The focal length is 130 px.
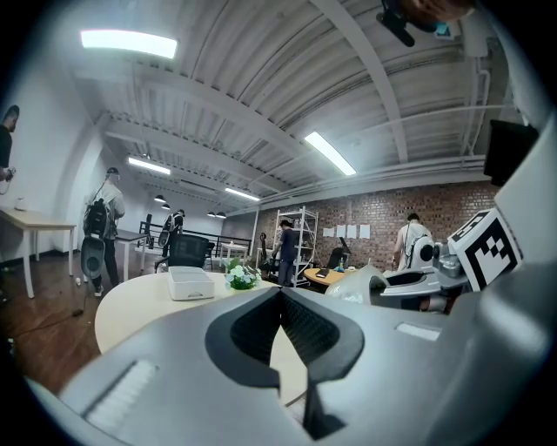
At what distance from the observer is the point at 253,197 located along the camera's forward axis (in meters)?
4.182

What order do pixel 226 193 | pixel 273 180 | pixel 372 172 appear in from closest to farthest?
pixel 372 172, pixel 273 180, pixel 226 193

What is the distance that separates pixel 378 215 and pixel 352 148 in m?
1.407

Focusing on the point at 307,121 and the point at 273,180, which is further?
the point at 273,180

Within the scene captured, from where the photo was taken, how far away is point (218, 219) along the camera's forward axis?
17.322 ft

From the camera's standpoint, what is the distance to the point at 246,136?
2246 mm

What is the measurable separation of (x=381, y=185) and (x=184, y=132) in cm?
428.5

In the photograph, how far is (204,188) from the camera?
4.529 m

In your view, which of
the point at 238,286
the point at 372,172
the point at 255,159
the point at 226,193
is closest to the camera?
the point at 238,286

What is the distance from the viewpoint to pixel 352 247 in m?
2.565

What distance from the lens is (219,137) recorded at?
2.300m

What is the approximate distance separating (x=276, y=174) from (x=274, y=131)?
172.3 centimetres

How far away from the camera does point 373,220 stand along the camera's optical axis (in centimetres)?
232.1

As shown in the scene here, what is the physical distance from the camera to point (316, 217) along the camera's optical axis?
10.867ft

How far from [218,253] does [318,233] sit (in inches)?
142.68

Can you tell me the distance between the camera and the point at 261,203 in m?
5.387

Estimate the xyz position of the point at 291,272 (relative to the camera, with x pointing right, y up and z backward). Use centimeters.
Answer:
(29.2, -103.1, -263.4)

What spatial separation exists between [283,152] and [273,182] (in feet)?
4.072

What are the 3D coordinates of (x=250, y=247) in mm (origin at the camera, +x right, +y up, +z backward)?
(-1083, -1004, -5164)

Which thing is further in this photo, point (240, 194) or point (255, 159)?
point (240, 194)

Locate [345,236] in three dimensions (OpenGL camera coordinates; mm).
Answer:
(1525, -302, -2708)

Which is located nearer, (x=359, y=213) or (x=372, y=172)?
(x=372, y=172)

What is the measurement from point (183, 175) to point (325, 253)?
516.6 cm
